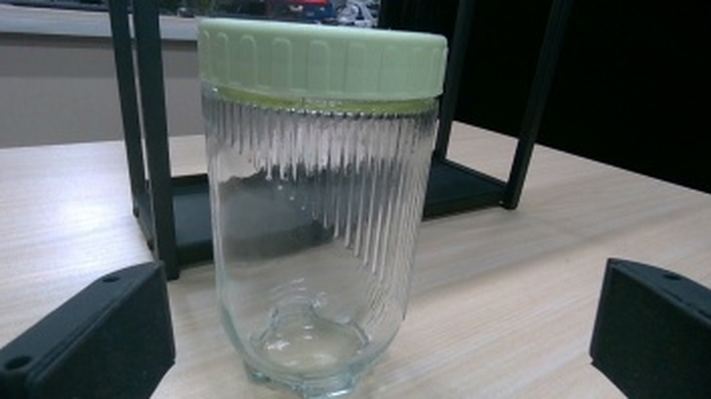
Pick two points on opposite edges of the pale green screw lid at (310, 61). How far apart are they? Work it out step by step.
Physical size ≈ 7.1 cm
Opposite edges: (199, 53), (444, 71)
Size in the image = √((444 - 199)² + (71 - 53)²) = 246 px
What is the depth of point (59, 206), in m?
0.332
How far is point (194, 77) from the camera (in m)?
1.584
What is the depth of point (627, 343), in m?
0.082
